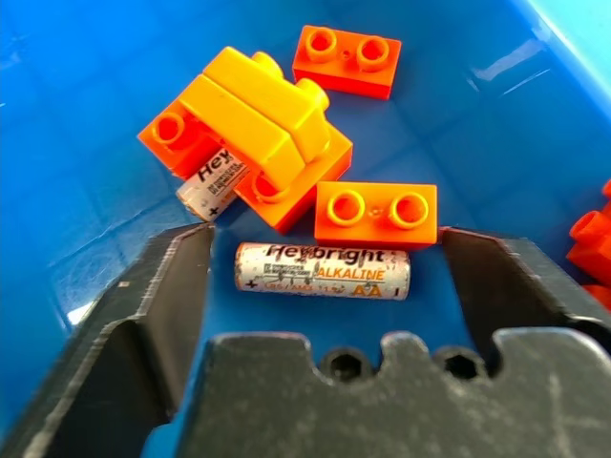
The camera's distance to the single orange brick comes out to 4 in.
The actual length of the grey-silver cylindrical battery is close to 2 in.
Along the camera's viewing axis, the grey-silver cylindrical battery is 4 in out.
